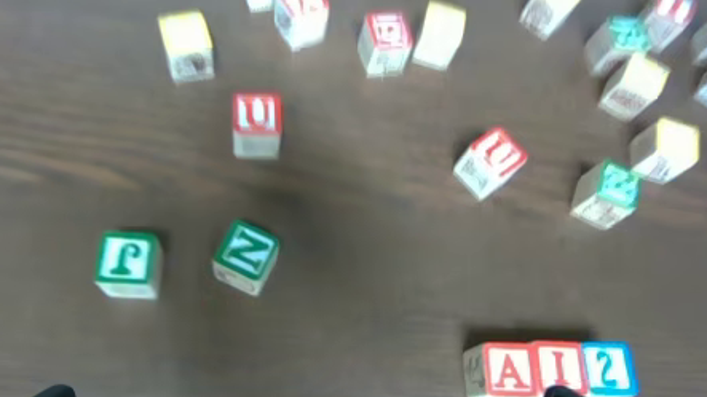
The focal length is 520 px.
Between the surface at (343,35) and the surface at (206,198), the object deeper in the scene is the surface at (343,35).
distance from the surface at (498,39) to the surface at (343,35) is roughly 5.1 inches
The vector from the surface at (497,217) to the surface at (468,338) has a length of 3.6 inches.
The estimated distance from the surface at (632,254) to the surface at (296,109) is 10.2 inches.
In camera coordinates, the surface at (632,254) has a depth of 14.9 inches.
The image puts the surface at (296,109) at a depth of 14.8 inches.
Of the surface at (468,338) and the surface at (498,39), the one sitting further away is the surface at (498,39).
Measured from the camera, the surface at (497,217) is 14.6 inches away.
